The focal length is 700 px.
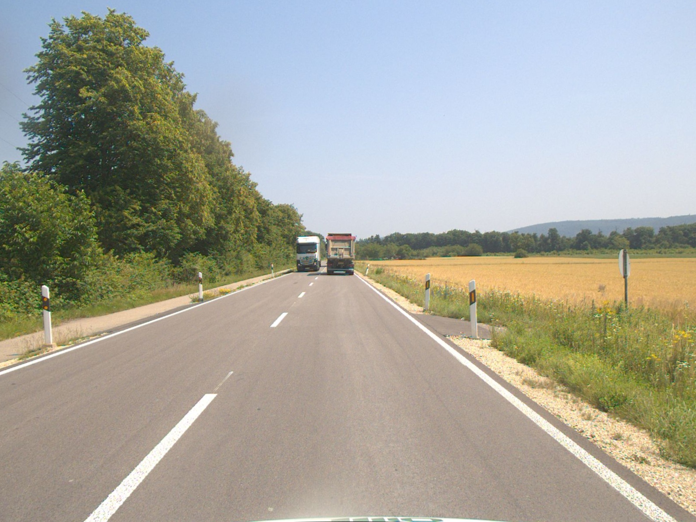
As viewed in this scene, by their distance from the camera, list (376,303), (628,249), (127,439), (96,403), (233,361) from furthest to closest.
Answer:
(376,303) → (628,249) → (233,361) → (96,403) → (127,439)

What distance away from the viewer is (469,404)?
7434 millimetres

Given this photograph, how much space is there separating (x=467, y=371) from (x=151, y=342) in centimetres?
675

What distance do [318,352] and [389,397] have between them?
3721mm

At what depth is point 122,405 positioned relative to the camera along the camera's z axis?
7465mm

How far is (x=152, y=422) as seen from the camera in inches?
260

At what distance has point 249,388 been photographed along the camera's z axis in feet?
27.0

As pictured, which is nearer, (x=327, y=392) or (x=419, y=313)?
(x=327, y=392)

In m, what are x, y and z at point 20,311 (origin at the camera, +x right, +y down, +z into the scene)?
(-10.55, 1.56, 22.68)

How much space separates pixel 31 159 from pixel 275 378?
37.6m

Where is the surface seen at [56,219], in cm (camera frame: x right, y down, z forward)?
(-1053, -143, 2539)

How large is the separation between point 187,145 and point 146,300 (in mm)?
18925

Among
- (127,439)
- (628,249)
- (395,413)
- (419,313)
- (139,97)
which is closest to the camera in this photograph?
(127,439)

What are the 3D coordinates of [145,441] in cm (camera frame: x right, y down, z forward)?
(-172, 146, 596)

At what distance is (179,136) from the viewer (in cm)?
4326

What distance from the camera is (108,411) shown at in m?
7.24

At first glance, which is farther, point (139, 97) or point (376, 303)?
point (139, 97)

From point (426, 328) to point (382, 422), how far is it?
29.4ft

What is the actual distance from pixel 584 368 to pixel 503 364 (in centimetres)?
199

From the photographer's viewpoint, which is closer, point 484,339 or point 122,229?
point 484,339

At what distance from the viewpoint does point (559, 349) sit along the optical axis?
39.0 feet

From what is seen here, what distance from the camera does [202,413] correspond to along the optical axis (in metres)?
6.96

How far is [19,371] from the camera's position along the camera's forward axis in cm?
1035
